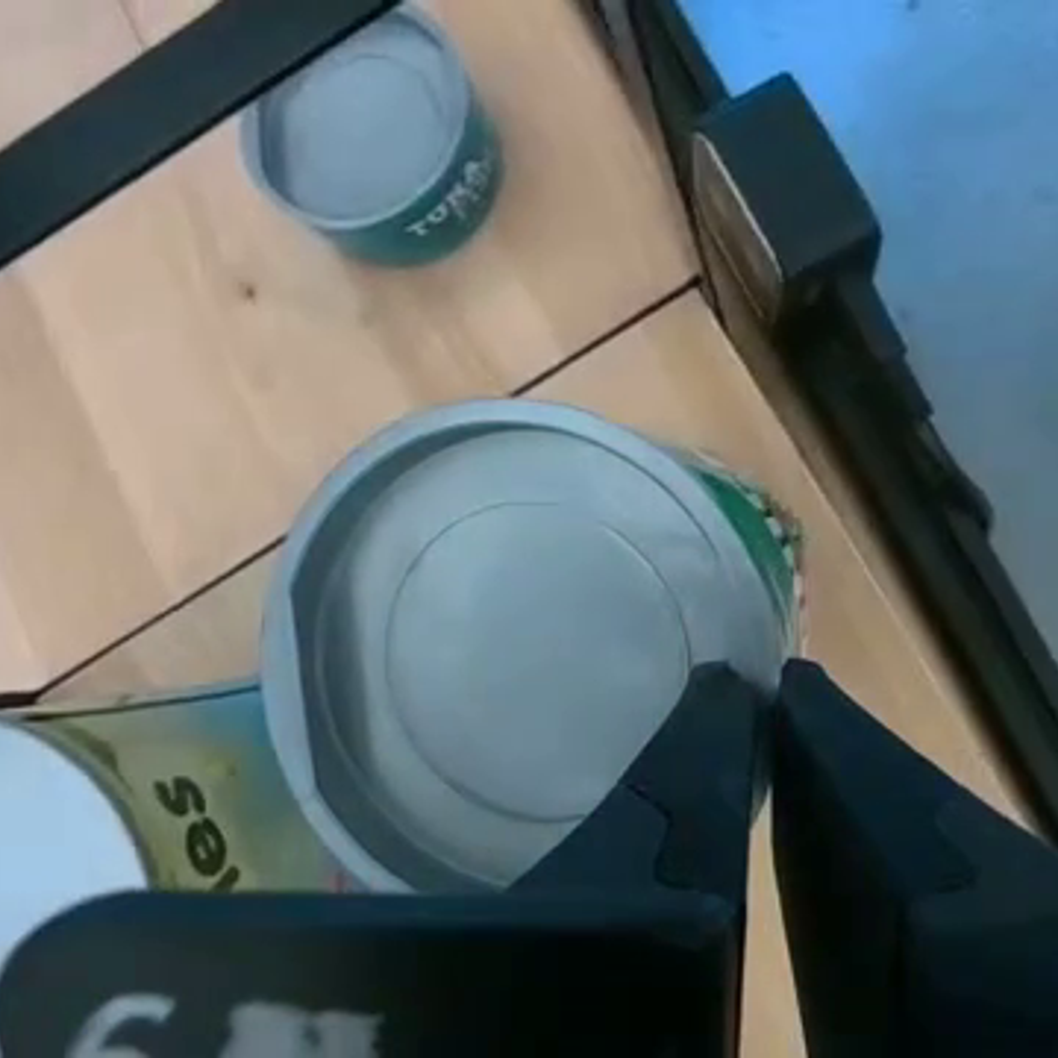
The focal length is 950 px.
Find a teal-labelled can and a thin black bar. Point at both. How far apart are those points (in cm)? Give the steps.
Teal-labelled can: at (368, 136), depth ≈ 25.9 cm
Thin black bar: at (251, 42), depth ≈ 9.5 cm
Offset across the image ≈ 7.2 cm
Depth offset = 25.9 - 9.5 = 16.4 cm
Total distance = √(offset across the image² + depth offset²) = √(7.2² + 16.4²) = 17.9 cm
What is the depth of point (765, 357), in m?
0.263
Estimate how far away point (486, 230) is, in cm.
28.4
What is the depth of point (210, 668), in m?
0.240
